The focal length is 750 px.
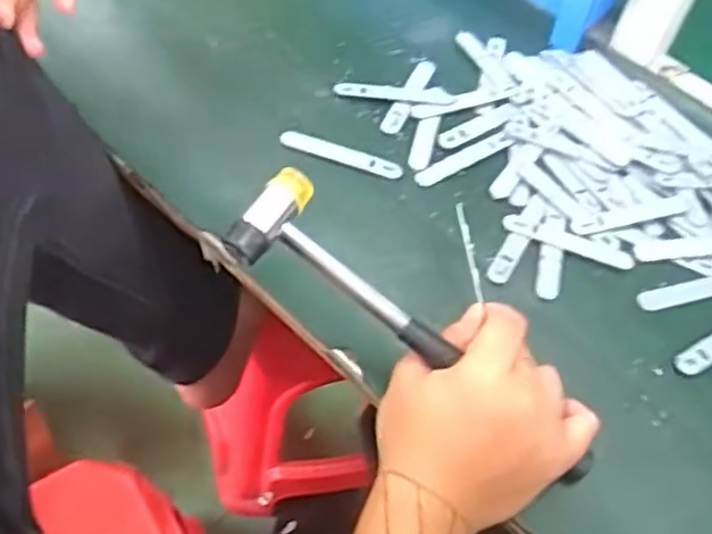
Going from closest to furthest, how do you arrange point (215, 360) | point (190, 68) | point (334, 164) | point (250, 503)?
point (334, 164) < point (190, 68) < point (215, 360) < point (250, 503)

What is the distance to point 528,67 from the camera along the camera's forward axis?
0.651 metres

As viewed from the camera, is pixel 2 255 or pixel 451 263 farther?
pixel 451 263

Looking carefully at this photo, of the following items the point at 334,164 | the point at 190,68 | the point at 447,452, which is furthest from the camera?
the point at 190,68

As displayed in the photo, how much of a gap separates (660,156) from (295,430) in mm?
806

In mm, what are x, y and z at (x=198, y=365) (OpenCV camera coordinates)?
(-152, 94, 721)

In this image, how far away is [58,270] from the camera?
1.788ft

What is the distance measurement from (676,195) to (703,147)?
0.224 ft

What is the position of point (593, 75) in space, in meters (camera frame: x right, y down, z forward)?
(0.207, -0.167, 0.651)

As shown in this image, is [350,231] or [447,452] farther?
[350,231]

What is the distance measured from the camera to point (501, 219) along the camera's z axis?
0.554 m

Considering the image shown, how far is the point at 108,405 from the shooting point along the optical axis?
1.180m

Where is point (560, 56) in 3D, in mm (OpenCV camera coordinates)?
(181, -186, 661)

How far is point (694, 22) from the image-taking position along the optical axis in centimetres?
125.7

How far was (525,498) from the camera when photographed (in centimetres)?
41.6

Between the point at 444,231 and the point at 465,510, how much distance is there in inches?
8.40

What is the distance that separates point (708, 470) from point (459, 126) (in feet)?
1.012

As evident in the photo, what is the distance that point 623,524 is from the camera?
440 millimetres

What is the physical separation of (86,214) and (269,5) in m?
0.278

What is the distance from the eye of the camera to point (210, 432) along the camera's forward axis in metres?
1.138

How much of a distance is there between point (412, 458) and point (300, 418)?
2.772 feet

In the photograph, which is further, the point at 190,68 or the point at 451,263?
the point at 190,68

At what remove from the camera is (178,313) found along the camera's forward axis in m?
0.650
